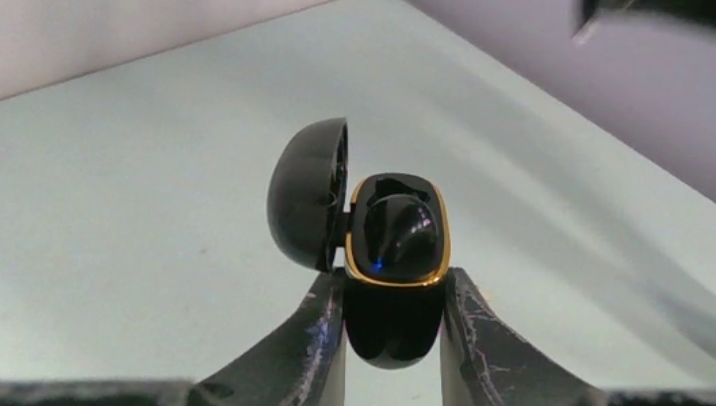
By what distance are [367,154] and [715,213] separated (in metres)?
0.49

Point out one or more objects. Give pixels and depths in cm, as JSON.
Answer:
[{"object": "open black charging case", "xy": [394, 234], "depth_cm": 12.1}]

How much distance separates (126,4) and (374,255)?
23.38 inches

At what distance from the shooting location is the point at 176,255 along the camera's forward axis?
49.7 centimetres

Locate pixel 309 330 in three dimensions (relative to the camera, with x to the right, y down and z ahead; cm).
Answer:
(-0.8, 2.2, 10.2)

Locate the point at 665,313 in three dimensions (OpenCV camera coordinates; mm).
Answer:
(328, 118, 594)

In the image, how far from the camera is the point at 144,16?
0.65 metres

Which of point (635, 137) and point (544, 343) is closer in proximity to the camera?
point (544, 343)

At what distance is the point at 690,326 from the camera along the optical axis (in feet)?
1.93

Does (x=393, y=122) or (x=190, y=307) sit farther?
(x=393, y=122)

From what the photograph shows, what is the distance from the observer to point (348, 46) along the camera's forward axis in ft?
2.63

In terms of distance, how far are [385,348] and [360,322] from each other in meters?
0.03

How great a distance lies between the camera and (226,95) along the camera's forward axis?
66.1 centimetres

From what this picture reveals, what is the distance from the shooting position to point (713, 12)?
0.23 m

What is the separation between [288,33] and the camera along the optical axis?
0.79 meters

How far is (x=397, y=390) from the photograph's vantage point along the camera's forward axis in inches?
2.98

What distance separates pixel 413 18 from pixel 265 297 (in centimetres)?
58.8

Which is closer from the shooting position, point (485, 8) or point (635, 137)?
point (635, 137)
